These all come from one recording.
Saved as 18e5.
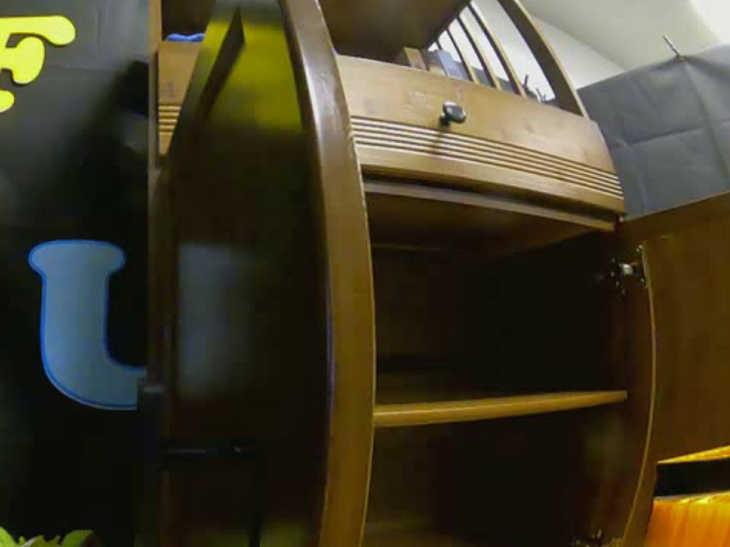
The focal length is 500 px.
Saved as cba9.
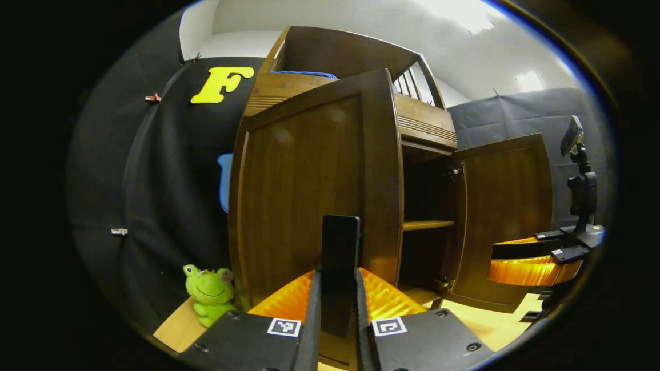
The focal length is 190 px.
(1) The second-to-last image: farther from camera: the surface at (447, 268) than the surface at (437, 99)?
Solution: yes
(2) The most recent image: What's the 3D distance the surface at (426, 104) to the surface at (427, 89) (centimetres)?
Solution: 180.1 centimeters
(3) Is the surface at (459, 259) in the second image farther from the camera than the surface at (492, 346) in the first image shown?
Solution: no
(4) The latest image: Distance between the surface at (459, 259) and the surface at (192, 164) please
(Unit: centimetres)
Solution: 103.0 centimeters
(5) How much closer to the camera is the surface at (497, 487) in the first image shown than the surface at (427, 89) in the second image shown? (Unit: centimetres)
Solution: 92.5 centimeters
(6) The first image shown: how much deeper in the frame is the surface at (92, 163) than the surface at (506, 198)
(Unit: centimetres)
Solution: 23.9 centimeters
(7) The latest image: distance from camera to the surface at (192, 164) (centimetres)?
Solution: 61.9 centimeters
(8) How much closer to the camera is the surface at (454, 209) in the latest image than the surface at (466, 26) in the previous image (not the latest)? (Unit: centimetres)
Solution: 46.0 centimeters
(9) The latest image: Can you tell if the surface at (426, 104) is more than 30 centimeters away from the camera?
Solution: yes
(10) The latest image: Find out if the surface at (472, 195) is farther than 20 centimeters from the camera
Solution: yes
